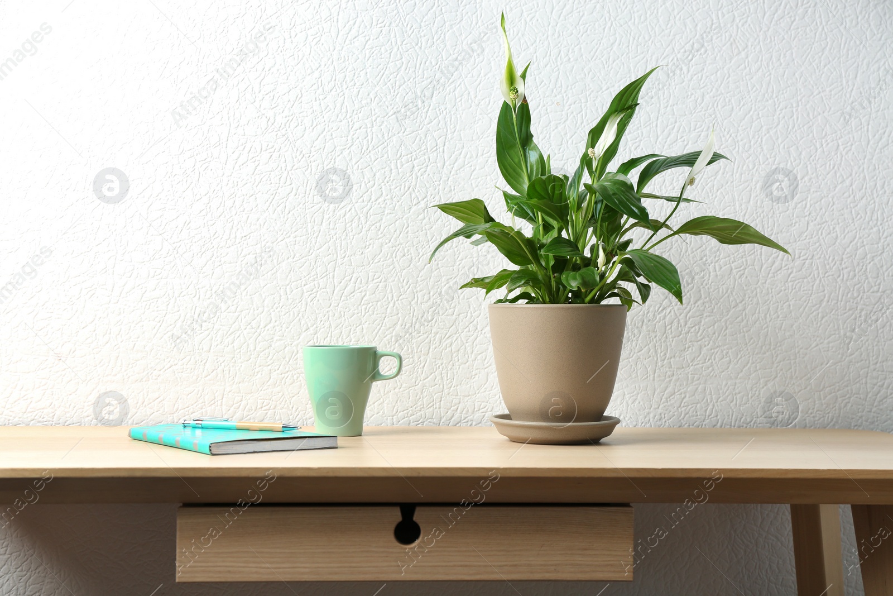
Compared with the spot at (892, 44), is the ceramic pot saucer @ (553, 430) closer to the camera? yes
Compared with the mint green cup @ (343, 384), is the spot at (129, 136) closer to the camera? no
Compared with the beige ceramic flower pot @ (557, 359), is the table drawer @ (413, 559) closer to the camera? yes
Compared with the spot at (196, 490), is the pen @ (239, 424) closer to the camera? no
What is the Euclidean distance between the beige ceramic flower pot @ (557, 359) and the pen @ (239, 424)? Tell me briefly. The beige ceramic flower pot @ (557, 359) and the pen @ (239, 424) sit about 377 mm from each other.
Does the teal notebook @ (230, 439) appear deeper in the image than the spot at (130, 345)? no
